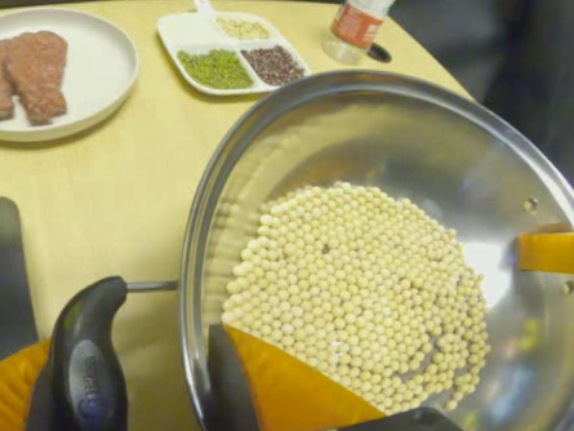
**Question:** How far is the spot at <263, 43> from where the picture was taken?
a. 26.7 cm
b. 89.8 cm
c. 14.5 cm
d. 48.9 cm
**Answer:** d. 48.9 cm

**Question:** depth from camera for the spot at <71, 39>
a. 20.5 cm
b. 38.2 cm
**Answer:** b. 38.2 cm

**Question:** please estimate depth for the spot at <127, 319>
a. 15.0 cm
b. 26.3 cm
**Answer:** b. 26.3 cm

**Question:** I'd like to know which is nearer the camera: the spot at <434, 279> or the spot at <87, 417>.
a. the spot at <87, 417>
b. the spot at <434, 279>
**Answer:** a. the spot at <87, 417>

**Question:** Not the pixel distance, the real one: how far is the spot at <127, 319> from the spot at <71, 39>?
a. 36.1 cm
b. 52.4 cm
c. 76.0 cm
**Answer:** a. 36.1 cm

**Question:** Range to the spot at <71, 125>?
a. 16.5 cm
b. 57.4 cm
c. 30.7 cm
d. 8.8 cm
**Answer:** c. 30.7 cm

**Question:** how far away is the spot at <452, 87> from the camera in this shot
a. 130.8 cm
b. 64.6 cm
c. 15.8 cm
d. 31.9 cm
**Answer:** b. 64.6 cm

